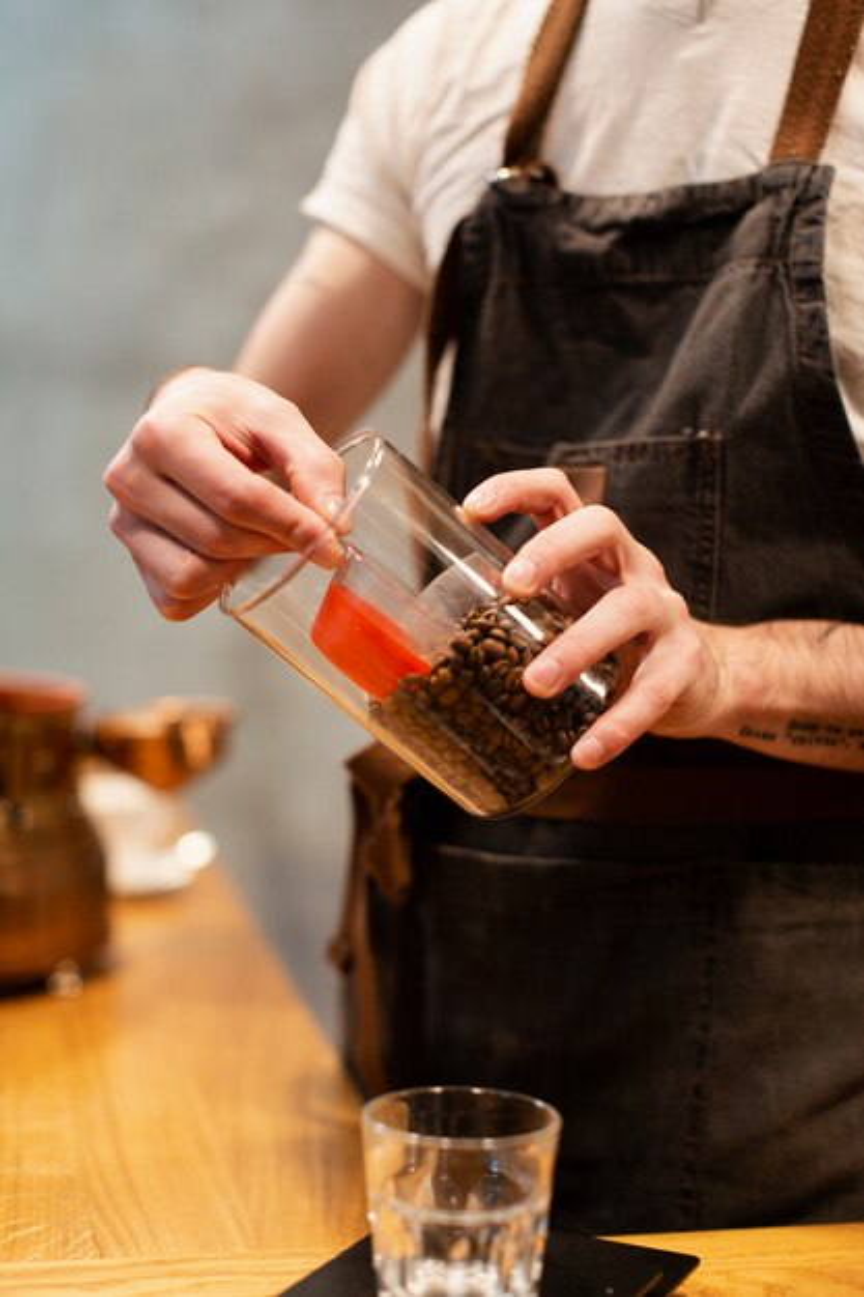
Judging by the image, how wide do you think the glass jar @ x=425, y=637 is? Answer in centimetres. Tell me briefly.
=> Side to side, the width of the glass jar @ x=425, y=637 is about 9.4 cm.
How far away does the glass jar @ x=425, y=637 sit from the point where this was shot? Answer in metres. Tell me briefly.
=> In camera coordinates, the glass jar @ x=425, y=637 has a depth of 1.026 m.
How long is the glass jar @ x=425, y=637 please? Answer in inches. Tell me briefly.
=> In the real world, the longest dimension of the glass jar @ x=425, y=637 is about 5.5 in.
